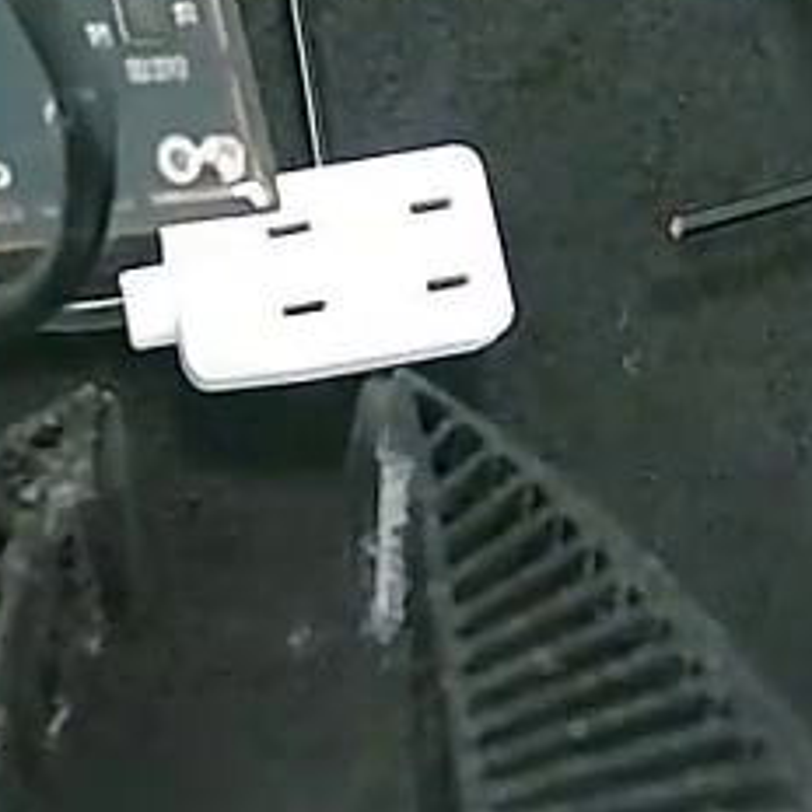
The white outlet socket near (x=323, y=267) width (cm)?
about 3.1 centimetres

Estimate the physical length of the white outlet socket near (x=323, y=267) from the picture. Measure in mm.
about 57 millimetres

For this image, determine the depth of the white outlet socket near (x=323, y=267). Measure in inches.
about 9.3 inches

